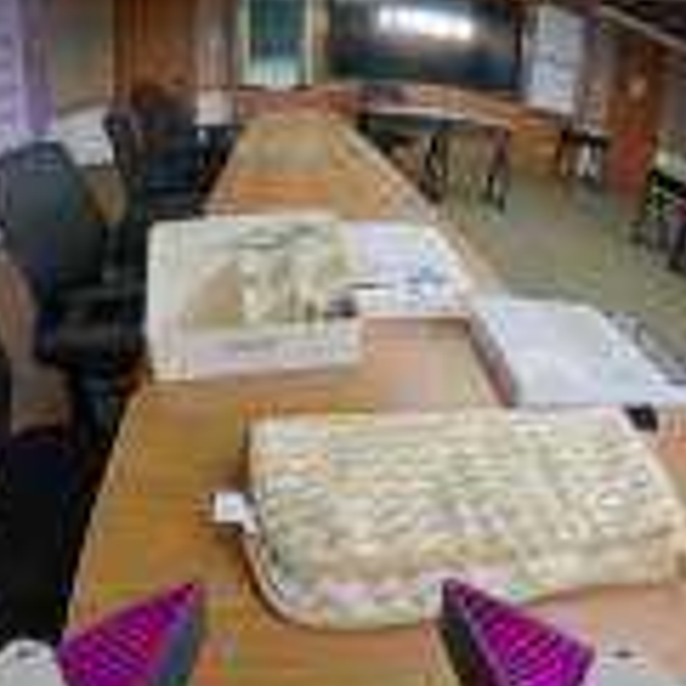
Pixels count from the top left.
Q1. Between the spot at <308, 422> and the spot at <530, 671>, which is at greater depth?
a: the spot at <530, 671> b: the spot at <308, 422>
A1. b

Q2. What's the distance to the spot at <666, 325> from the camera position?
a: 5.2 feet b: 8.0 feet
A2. b

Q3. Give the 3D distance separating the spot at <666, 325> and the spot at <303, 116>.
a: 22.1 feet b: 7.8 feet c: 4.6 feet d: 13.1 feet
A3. b

